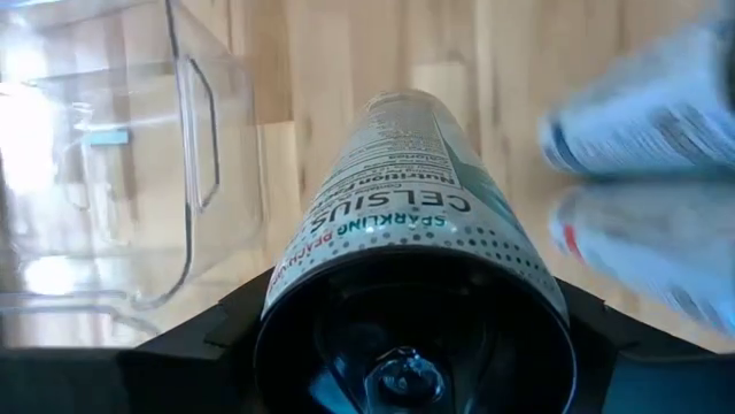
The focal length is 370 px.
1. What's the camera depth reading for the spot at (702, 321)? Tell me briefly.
Close to 11.8 centimeters.
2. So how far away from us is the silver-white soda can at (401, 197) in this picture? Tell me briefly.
About 7.5 centimeters from the camera.
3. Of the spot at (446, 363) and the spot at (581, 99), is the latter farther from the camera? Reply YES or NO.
YES
